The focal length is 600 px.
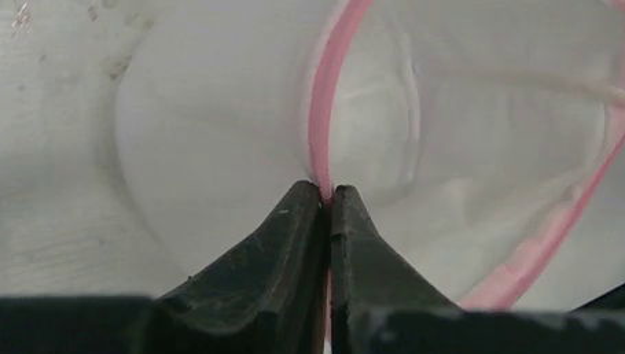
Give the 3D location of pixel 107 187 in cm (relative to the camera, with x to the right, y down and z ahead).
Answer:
(-9.4, 0.4, 28.2)

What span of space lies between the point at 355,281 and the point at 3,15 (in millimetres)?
232

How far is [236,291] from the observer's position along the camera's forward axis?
8.2cm

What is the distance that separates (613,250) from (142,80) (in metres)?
0.422

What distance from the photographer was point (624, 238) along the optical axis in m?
0.513

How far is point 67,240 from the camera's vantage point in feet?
0.905

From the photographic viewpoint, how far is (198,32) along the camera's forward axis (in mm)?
280

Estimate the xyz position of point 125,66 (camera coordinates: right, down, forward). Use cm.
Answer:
(-8.7, -5.2, 28.1)

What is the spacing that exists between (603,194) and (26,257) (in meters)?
0.433

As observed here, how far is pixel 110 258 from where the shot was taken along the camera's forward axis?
28.7 centimetres

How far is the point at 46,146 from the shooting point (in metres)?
0.267

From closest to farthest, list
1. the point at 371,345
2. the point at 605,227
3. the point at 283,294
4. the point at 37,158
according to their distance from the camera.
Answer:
the point at 371,345 < the point at 283,294 < the point at 37,158 < the point at 605,227

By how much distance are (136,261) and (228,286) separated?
22.2 cm

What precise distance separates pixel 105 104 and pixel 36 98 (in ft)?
0.094

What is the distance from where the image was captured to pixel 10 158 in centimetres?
26.0

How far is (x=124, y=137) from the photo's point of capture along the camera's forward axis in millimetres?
281

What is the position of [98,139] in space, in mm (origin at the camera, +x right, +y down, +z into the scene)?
(-98, -18, 278)

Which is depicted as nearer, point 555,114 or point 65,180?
point 555,114

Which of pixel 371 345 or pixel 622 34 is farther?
pixel 622 34

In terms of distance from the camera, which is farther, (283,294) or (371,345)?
(283,294)

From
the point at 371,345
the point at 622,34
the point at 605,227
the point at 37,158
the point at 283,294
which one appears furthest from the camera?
the point at 605,227

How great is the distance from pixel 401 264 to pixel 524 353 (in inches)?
2.41

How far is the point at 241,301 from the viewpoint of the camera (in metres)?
0.079
